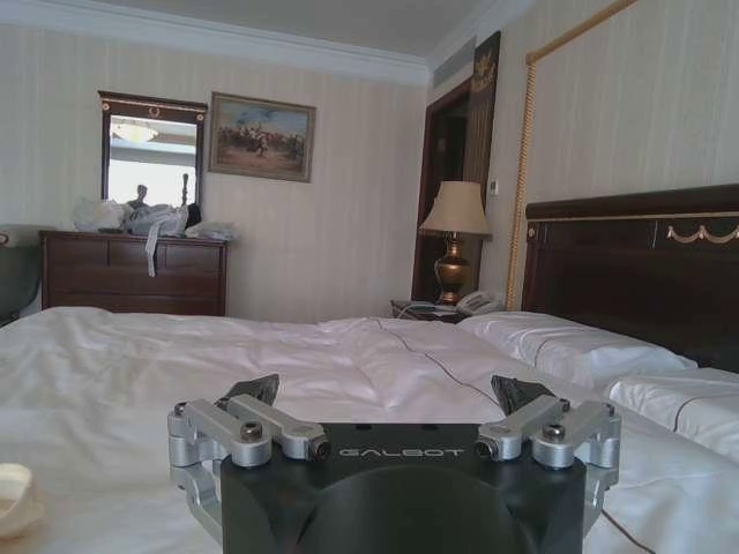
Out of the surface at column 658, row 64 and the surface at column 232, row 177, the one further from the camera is the surface at column 232, row 177.
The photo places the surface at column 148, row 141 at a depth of 3.4 meters.
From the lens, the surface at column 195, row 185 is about 3.5 meters away.
